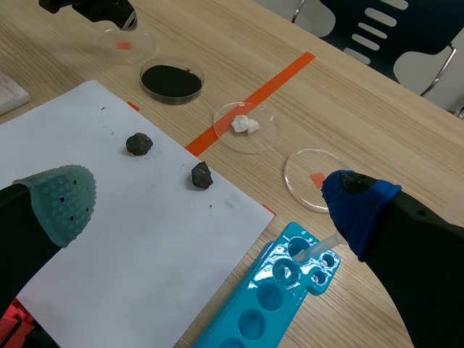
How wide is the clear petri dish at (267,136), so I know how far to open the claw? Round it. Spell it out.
Nine centimetres.

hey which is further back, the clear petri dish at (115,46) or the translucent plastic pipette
The clear petri dish.

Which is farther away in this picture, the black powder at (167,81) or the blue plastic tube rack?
The black powder.

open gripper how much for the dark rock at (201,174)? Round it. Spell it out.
Two centimetres.

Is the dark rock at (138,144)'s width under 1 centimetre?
No.

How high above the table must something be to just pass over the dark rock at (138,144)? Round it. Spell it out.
Two centimetres.

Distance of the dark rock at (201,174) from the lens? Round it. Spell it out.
Thirty centimetres.

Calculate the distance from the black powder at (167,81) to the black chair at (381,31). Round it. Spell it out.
Eighty-two centimetres.

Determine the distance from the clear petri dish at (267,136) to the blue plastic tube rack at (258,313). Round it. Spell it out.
Twenty-three centimetres.

